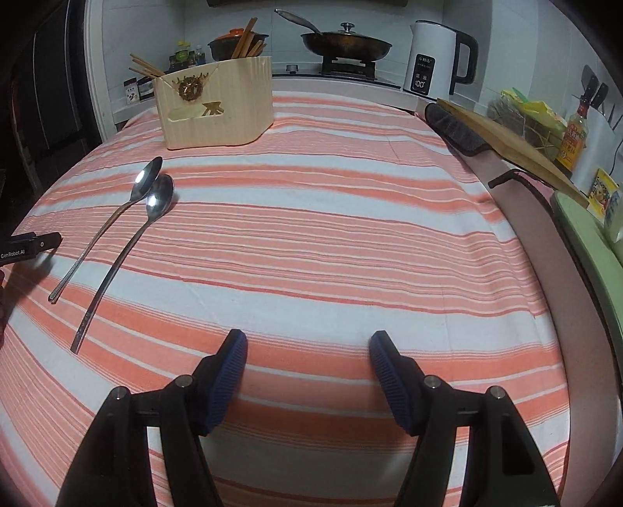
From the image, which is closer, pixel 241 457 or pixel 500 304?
pixel 241 457

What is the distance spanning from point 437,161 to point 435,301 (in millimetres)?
236

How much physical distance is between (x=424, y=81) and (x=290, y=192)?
0.567 metres

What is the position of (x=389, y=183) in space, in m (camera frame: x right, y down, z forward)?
(0.085, -0.088, 0.225)

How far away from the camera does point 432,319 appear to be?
131 mm

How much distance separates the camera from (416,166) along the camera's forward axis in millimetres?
250

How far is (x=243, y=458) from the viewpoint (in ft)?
0.274

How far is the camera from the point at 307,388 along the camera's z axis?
10.9 cm

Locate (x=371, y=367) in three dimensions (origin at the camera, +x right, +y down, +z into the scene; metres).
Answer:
(0.034, 0.051, 0.115)

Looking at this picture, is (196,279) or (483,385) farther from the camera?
(196,279)

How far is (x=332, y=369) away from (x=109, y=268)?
18.8 centimetres

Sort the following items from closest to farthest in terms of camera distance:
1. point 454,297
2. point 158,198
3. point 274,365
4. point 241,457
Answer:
point 241,457
point 274,365
point 454,297
point 158,198

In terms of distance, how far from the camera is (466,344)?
0.119 metres

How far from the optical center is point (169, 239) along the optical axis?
17.2 cm

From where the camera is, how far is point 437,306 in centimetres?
13.7

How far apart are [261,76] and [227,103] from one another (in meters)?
0.069

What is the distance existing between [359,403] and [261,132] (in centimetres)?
35.3

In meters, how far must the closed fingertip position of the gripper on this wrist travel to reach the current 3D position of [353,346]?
0.025

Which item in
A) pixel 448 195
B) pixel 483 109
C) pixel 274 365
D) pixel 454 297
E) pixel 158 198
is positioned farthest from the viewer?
pixel 483 109

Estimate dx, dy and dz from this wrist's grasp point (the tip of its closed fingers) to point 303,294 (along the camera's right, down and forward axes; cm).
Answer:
(-0.3, -2.2, 1.4)

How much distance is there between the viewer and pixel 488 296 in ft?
0.454

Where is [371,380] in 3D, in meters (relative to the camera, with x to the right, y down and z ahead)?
(0.033, 0.057, 0.111)

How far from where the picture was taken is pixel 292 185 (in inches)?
8.59

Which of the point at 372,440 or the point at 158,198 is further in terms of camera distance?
the point at 158,198

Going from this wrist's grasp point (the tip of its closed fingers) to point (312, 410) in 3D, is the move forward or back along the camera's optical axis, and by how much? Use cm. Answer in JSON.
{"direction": "back", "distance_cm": 2.7}

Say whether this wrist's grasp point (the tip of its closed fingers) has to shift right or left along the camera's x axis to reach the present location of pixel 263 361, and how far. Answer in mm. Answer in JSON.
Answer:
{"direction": "left", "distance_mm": 24}

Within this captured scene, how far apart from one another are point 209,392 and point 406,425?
0.069 meters
